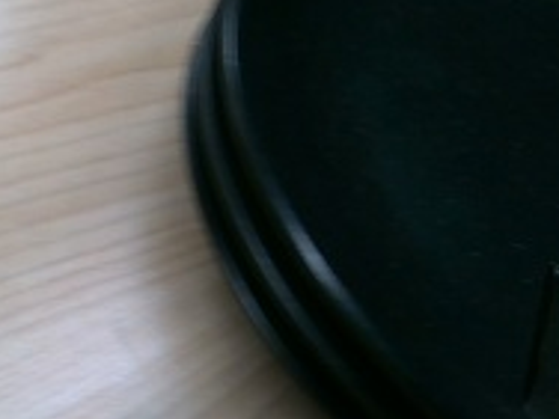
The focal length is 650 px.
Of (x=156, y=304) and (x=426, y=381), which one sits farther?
(x=156, y=304)

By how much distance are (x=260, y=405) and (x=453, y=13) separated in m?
0.143

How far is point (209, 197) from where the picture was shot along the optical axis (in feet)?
0.468

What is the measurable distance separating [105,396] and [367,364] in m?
0.060

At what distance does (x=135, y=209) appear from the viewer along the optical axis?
0.552 ft

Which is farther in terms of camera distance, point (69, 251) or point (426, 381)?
point (69, 251)

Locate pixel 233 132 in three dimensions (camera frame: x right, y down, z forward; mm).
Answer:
(-10, -16, 140)

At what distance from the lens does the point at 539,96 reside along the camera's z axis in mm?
217

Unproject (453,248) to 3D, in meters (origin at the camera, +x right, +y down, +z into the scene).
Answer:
(0.043, 0.010, 0.173)

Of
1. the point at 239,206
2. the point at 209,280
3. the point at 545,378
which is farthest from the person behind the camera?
the point at 209,280

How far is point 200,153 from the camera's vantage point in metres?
0.145

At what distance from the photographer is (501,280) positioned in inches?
6.76

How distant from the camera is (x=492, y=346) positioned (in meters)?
0.151

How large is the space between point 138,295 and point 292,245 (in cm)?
5.3

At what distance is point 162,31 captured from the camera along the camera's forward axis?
0.212 m

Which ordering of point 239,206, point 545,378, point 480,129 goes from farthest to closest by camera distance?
point 480,129 > point 239,206 > point 545,378

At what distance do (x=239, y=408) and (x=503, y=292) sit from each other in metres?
0.073

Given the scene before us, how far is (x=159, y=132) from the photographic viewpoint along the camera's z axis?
0.612 feet

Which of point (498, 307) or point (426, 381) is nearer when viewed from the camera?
point (426, 381)

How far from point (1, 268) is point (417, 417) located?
98 mm

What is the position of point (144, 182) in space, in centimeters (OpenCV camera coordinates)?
(-3.7, -0.7, 17.4)

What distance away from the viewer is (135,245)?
0.162 metres

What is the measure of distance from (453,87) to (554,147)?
0.114 ft
